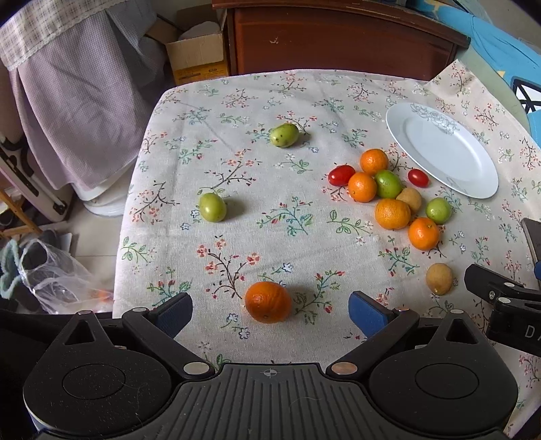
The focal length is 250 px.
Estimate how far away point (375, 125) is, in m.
0.32
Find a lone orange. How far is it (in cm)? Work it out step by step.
Position in the image: (268, 302)
Edge pixels: (244, 302), (291, 302)
Apparent span = 291 - 244 = 47 px
True span ≈ 3.3 cm
Depth = focal length · true span / apparent span = 250 · 3.3 / 47 = 17.6 cm
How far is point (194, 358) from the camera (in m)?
0.07
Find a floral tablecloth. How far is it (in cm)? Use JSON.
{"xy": [270, 216], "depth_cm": 23.2}
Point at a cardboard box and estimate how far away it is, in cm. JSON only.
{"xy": [195, 53], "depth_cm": 42.1}
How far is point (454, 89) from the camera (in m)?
0.35
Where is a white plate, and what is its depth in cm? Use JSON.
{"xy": [473, 175], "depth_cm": 27.1}
